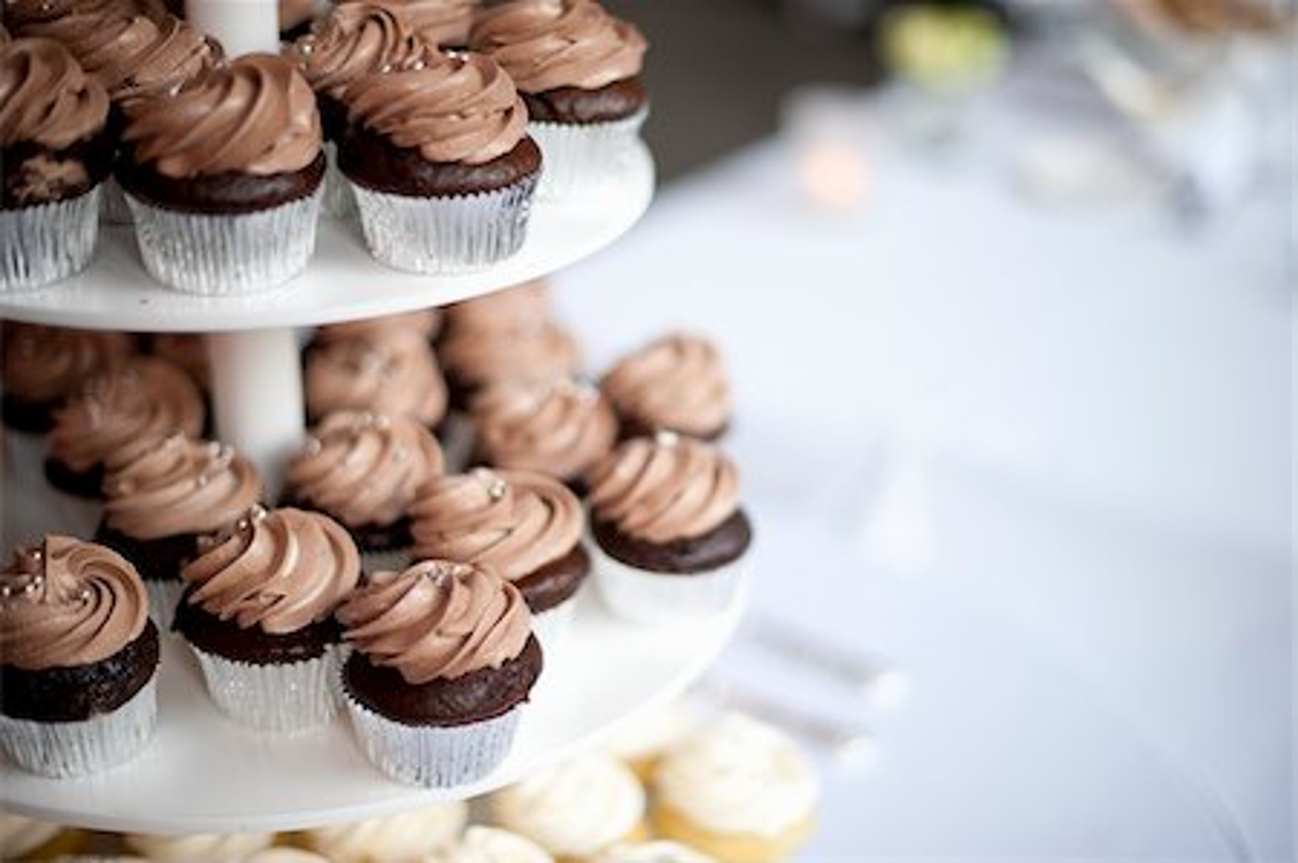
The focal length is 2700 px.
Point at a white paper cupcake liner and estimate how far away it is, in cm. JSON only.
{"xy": [226, 246], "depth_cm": 91.9}
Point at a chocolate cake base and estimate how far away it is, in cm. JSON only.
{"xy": [445, 691], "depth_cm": 94.9}
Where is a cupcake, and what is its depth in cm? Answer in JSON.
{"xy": [226, 177], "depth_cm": 92.2}
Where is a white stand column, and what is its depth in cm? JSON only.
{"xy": [258, 396], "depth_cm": 103.9}
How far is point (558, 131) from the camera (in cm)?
102.2
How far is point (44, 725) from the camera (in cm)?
92.5
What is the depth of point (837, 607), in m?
1.362
